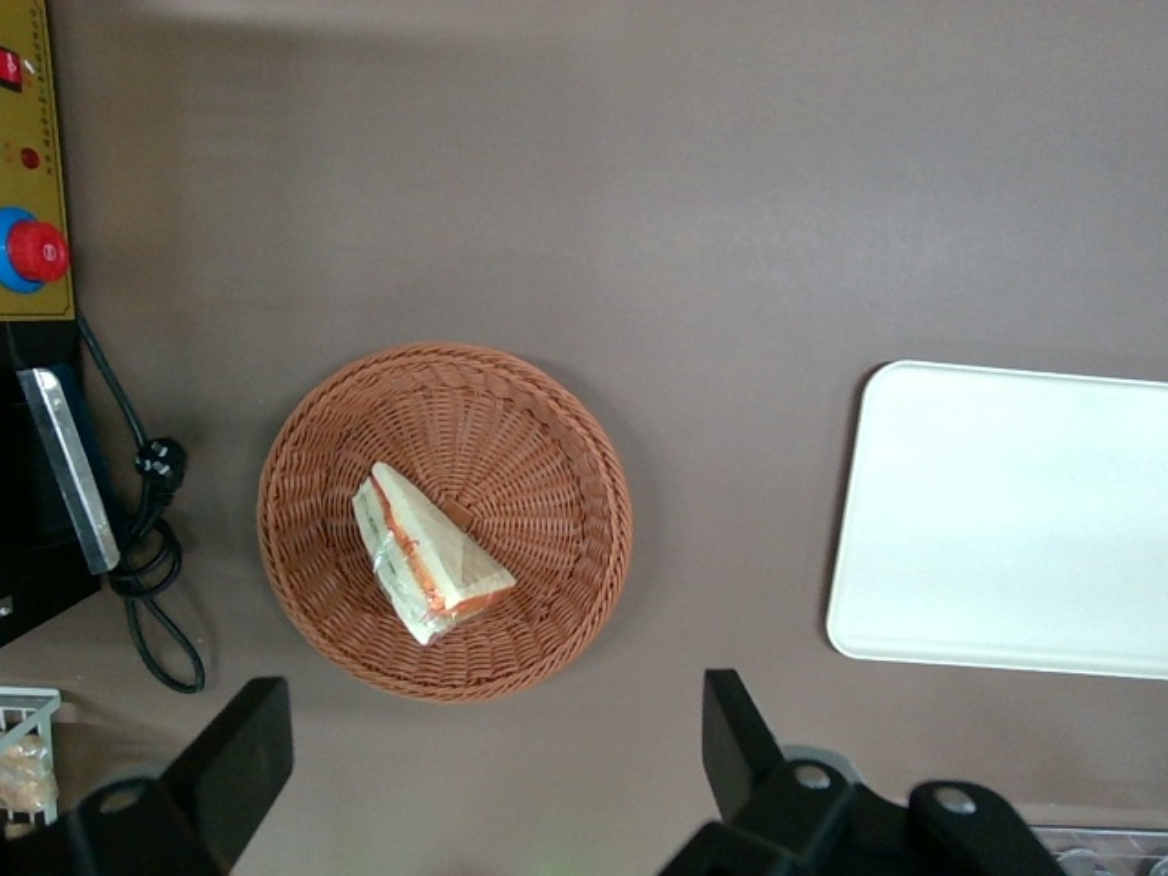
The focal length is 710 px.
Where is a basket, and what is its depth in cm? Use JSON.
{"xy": [548, 603], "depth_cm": 60.8}
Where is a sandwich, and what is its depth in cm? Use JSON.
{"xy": [426, 553], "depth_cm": 51.3}
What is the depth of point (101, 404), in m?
0.588
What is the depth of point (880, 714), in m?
0.651
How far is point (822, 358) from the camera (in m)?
0.588
